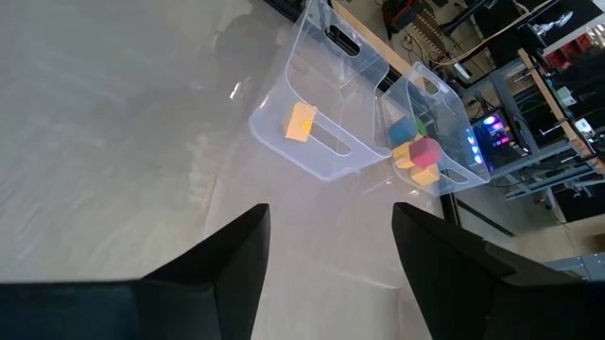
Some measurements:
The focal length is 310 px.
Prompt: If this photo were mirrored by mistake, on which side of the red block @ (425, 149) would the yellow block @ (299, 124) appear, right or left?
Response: Right

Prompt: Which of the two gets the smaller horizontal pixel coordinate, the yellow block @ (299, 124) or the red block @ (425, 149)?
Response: The yellow block

